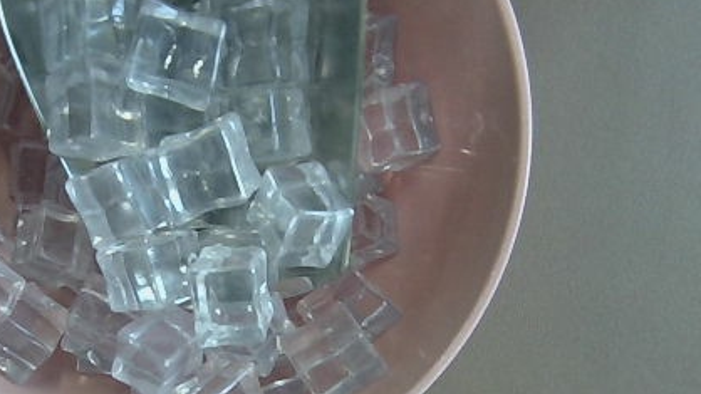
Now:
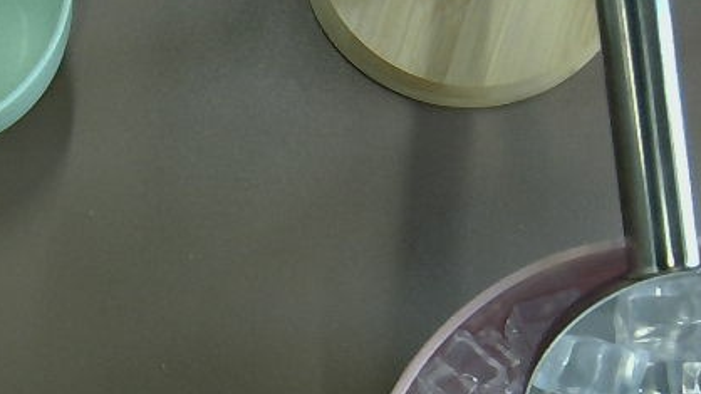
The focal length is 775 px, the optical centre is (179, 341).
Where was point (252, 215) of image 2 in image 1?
out of view
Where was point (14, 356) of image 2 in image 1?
out of view
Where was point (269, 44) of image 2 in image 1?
out of view
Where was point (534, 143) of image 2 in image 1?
out of view
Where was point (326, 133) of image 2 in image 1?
out of view
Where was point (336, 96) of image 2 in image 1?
out of view
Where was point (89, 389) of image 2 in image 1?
out of view
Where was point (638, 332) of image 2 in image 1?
out of view
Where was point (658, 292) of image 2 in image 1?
out of view
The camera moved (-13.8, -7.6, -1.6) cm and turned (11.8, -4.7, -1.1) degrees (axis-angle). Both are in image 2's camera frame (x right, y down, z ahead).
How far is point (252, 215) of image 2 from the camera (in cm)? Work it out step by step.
In image 1: out of view, so can't triangulate
Depth by eye ~ 35.5 cm
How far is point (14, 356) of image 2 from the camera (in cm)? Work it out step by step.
In image 1: out of view, so can't triangulate
Depth by eye ~ 35.3 cm
